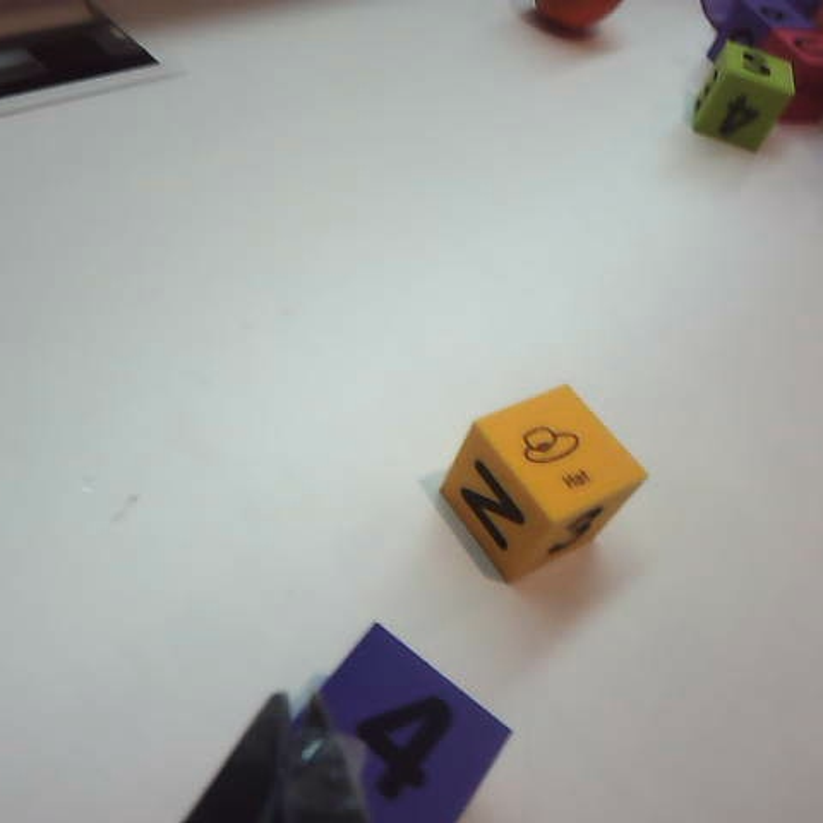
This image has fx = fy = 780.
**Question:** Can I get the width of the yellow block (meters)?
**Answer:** 0.069

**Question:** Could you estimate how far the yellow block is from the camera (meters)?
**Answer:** 0.287

